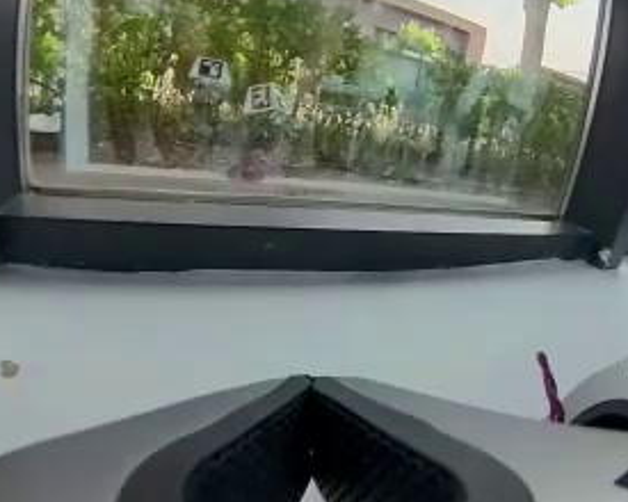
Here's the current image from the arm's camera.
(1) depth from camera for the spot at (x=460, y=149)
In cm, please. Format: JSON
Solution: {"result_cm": 48.2}
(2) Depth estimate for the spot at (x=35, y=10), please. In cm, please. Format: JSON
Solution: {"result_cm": 24.6}
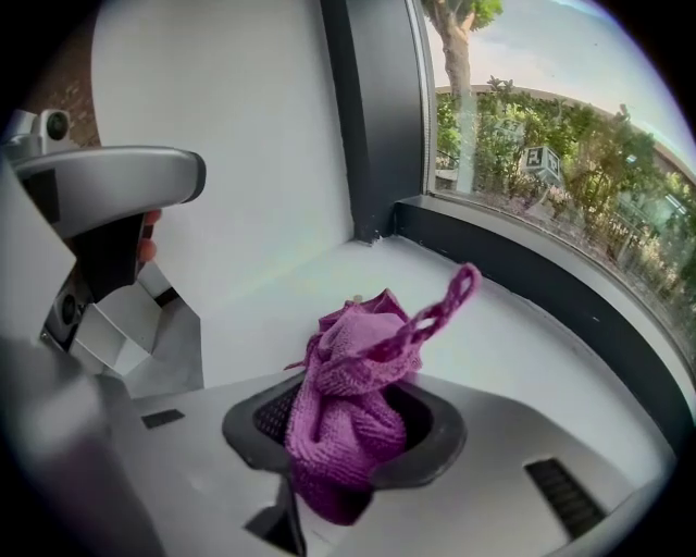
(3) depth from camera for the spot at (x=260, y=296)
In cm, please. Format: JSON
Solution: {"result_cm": 18.8}
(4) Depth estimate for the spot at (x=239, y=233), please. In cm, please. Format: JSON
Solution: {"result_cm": 15.9}
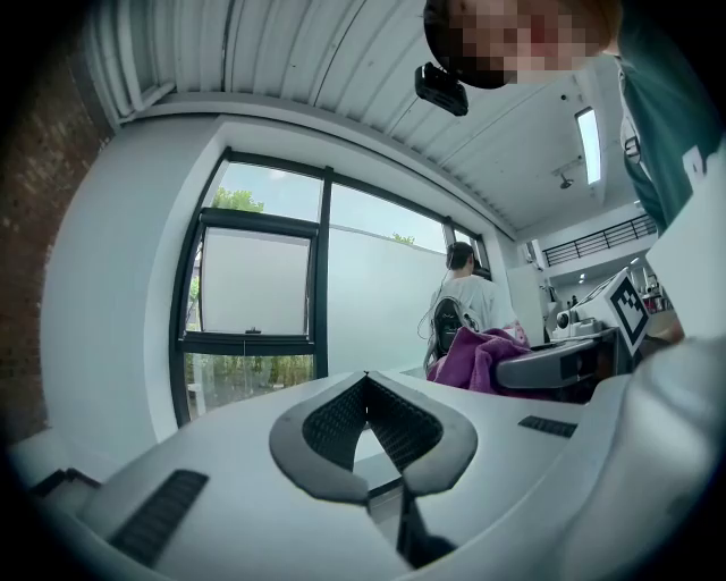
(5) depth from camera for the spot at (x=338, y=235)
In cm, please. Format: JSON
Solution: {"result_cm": 135.5}
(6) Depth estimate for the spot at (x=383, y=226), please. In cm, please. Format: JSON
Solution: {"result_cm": 162.6}
